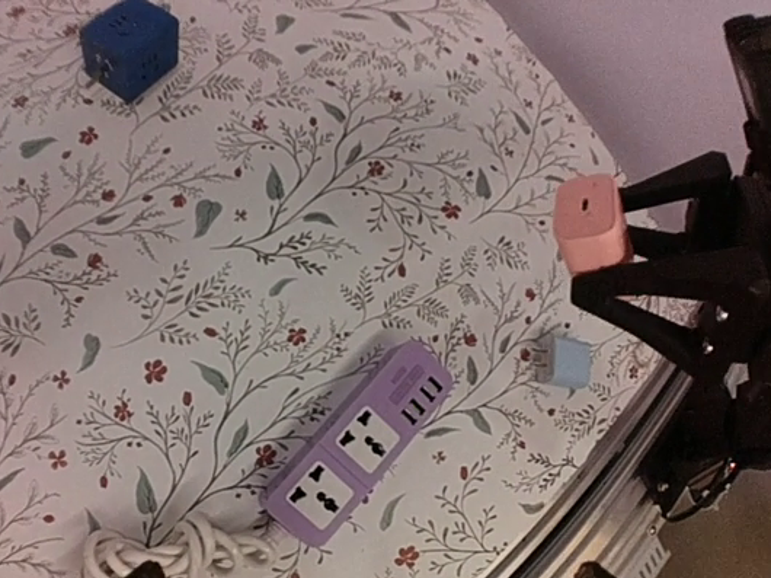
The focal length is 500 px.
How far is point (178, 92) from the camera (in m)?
0.363
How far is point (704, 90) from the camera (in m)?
0.423
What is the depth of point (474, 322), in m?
0.409
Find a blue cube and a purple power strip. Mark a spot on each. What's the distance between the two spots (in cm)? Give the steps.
Blue cube: at (131, 40), depth ≈ 29.8 cm
Purple power strip: at (325, 481), depth ≈ 31.3 cm
Offset across the image ≈ 35.1 cm
Depth offset = 31.3 − 29.8 = 1.5 cm
Distance = √(offset across the image² + depth offset²) = √(35.1² + 1.5²) = 35.1 cm
